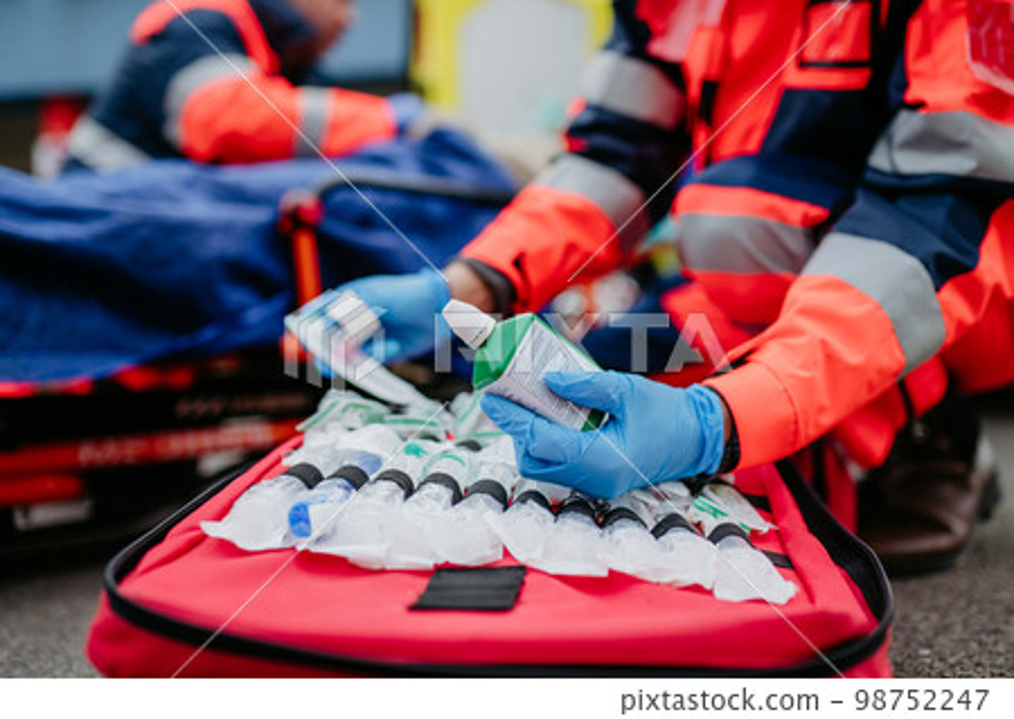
The object referred to as the red medical bag is roughly 443 millimetres long.
The image puts the blue latex glove at (623, 440) at a depth of 680 millimetres.
